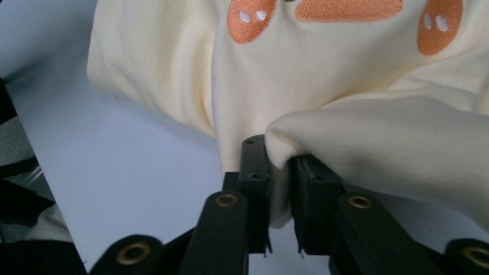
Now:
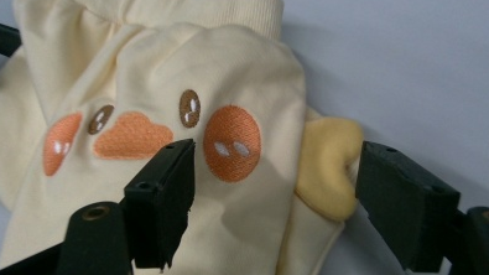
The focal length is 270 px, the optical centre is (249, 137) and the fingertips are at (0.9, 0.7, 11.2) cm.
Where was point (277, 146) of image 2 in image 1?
[474, 20]
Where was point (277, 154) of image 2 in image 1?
[474, 28]
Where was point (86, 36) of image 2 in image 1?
out of view
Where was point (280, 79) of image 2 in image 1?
out of view
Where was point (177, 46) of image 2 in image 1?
out of view
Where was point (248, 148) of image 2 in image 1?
[448, 22]
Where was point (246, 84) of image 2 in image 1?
out of view
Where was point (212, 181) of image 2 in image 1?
[413, 53]
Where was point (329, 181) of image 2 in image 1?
out of view
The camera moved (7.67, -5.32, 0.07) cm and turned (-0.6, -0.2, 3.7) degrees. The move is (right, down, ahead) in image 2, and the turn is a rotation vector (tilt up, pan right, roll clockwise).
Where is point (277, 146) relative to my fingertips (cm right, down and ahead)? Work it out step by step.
Same point in image 1: (474, 20)
Lens distortion: small
Corrected for the turn = (474, 20) rotated by (0.6, 0.2, -3.7) degrees = (469, 2)
Disparity in x = 469 − 277 = 192 px
Pixels from centre = 469 − 249 = 220 px
Depth = (focal length × move right − pixels from centre × move ahead) ÷ disparity = (270 × 7.67 − 220 × 0.07) ÷ 192 = (2070.9 − 15.4) ÷ 192 = 2055.5 ÷ 192 = 10.7 cm
Right of the camera = (x − centre x) × depth ÷ focal length = (277 − 249) × 10.7 ÷ 270 = 1.1 cm
Down from the camera = (y − centre y) × depth ÷ focal length = (146 − 137) × 10.7 ÷ 270 = 0.4 cm
From the fingertips = (right, down, depth) − fingertips = (1.1, 0.4, 10.7) − (0.9, 0.7, 11.2) = (0.2, -0.3, -0.5) cm
Would closing now pinch that exact spot? yes
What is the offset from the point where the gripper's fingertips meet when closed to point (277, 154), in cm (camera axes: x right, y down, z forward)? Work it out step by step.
Same point in image 1: (474, 28)
Lens distortion: small
Corrected for the turn = (474, 28) rotated by (0.6, 0.2, -3.7) degrees = (469, 10)
Disparity in x = 469 − 277 = 192 px
Pixels from centre = 469 − 249 = 220 px
Depth = (focal length × move right − pixels from centre × move ahead) ÷ disparity = (270 × 7.67 − 220 × 0.07) ÷ 192 = (2070.9 − 15.4) ÷ 192 = 2055.5 ÷ 192 = 10.7 cm
Right of the camera = (x − centre x) × depth ÷ focal length = (277 − 249) × 10.7 ÷ 270 = 1.1 cm
Down from the camera = (y − centre y) × depth ÷ focal length = (154 − 137) × 10.7 ÷ 270 = 0.7 cm
From the fingertips = (right, down, depth) − fingertips = (1.1, 0.7, 10.7) − (0.9, 0.7, 11.2) = (0.2, 0.0, -0.5) cm
Would closing now pinch that exact spot? yes
